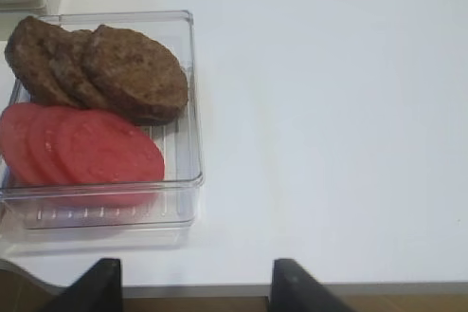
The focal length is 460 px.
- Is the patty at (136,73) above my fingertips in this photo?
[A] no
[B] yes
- B
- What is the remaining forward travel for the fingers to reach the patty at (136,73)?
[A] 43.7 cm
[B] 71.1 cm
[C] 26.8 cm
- C
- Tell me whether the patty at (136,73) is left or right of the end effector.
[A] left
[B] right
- A
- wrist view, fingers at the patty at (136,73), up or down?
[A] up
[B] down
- A
